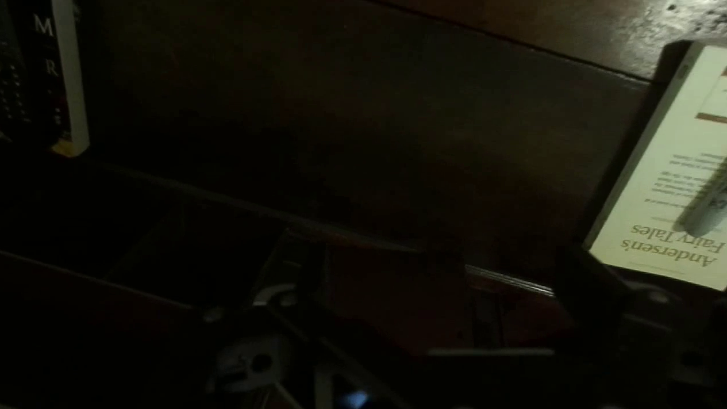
farther item, pixel x=190, y=118 vs pixel x=426, y=76: Pixel x=190, y=118
distance camera to pixel x=612, y=263: 40.1 cm
depth to pixel x=566, y=225: 40.9 cm
measured depth of pixel x=371, y=107: 38.1 cm
true distance pixel x=566, y=225 to pixel x=371, y=107: 22.1 cm
pixel x=187, y=190 distance from lens: 46.5 cm
measured depth of pixel x=374, y=160: 40.8 cm
